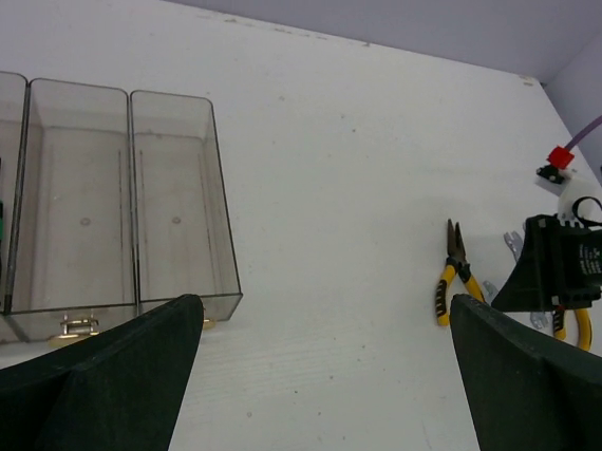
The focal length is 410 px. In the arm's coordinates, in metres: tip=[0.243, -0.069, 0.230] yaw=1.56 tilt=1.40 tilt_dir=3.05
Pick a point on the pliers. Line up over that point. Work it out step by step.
Pliers: pixel (456, 261)
Spot straight below the gripper: (217, 407)
Error right in the picture ≈ 0.269 m
Error up in the picture ≈ 0.189 m
Picture right, in the arm's axes = (cos(yaw), sin(yaw)) = (cos(1.56), sin(1.56)) = (0.011, 1.000)
Picture up, in the arm's axes = (-sin(yaw), cos(yaw)) = (-1.000, 0.011)
Move = error right × picture right + error up × picture up = 0.269 × (0.011, 1.000) + 0.189 × (-1.000, 0.011) = (-0.186, 0.271) m
Goal = tip + move = (0.243, -0.069) + (-0.186, 0.271) = (0.057, 0.202) m
Distance to move = √((-0.186)² + 0.271²) = 0.329 m
Lined up before moving (within 0.02 m)? 0.329 ≥ 0.02, so no
